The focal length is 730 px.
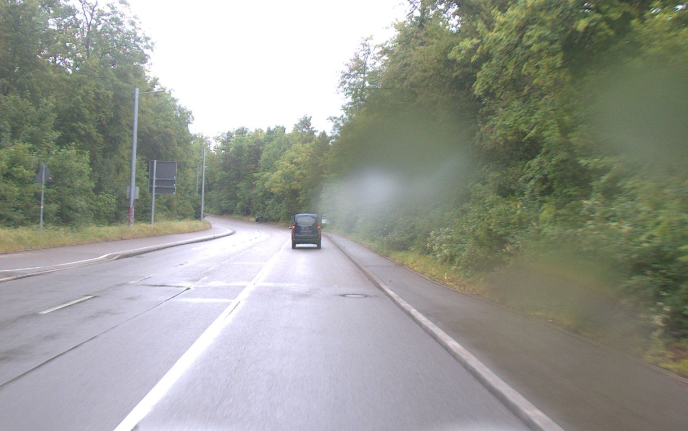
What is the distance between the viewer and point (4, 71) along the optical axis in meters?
39.9

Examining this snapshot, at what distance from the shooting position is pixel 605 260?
375 inches

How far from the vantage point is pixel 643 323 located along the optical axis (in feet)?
29.7

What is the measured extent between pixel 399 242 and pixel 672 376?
26.0 metres

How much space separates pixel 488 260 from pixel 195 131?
64031mm

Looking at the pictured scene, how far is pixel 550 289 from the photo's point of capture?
39.9 ft

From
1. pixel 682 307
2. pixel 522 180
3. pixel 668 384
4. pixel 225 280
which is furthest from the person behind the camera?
pixel 225 280

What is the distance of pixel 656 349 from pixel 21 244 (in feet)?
77.4

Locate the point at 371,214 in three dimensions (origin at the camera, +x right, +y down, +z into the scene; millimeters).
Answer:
(1915, -43, 50470)

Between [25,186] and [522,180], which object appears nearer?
[522,180]

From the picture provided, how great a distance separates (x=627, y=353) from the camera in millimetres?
8443

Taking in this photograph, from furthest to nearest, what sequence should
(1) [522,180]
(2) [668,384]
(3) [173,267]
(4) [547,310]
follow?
(3) [173,267] → (1) [522,180] → (4) [547,310] → (2) [668,384]

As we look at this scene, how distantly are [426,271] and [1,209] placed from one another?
17951 mm

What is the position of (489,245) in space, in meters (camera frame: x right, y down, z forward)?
(3.54, 0.70, 17.76)

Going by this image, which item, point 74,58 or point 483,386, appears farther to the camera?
point 74,58

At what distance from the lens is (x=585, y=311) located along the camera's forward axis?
1074 centimetres

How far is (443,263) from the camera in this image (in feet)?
65.1

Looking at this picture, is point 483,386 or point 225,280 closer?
point 483,386

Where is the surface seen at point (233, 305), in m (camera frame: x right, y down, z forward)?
(-2.08, 1.62, 13.59)

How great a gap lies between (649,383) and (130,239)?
1477 inches

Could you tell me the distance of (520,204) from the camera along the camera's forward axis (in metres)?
18.2

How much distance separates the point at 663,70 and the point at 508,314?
429 cm

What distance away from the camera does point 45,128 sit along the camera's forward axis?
37.4 m
